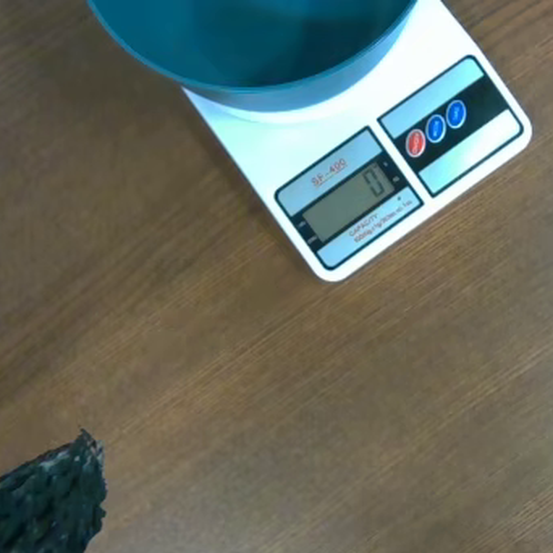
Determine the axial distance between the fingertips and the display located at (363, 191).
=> About 22.5 cm.
